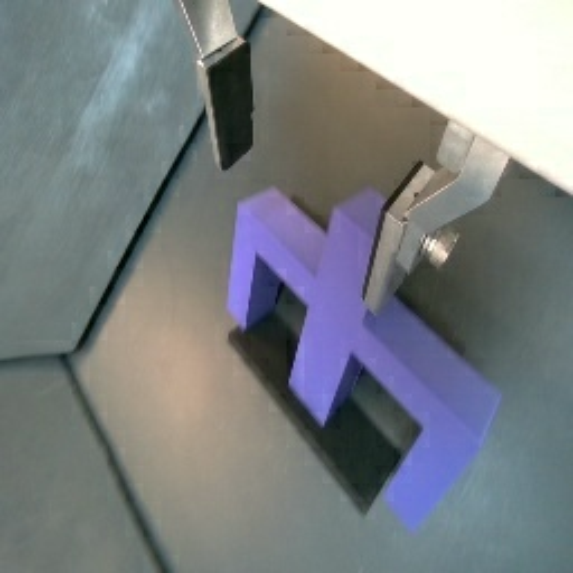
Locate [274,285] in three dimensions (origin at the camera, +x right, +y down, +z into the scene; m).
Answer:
(-0.004, 0.000, 0.251)

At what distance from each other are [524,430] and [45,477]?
0.354 metres

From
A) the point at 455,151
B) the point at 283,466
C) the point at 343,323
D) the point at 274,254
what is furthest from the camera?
the point at 283,466

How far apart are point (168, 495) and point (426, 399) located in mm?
222

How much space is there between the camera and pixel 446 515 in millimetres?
206

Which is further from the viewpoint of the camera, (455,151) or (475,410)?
(475,410)

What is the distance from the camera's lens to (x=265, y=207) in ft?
0.707

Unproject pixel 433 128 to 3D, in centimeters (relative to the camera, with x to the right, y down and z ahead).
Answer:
(10.8, -8.3, 24.5)

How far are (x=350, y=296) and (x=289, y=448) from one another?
119 mm

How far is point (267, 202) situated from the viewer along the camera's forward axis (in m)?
0.219

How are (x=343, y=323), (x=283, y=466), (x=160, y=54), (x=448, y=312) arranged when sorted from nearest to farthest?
(x=343, y=323)
(x=448, y=312)
(x=283, y=466)
(x=160, y=54)

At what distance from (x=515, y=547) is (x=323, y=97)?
26.0 centimetres

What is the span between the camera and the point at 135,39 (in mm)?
301

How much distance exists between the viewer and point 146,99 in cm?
31.3

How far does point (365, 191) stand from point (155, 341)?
22.0 cm

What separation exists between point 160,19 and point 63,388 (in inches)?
10.74

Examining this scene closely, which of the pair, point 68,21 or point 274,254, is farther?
point 68,21

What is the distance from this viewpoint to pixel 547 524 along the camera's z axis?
18.7cm

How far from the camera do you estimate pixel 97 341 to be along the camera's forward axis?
0.344 m

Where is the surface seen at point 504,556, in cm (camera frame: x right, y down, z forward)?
(12.5, 11.3, 19.2)

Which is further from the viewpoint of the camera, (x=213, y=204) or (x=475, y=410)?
(x=213, y=204)

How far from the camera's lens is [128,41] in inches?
11.82

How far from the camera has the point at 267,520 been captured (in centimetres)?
24.9
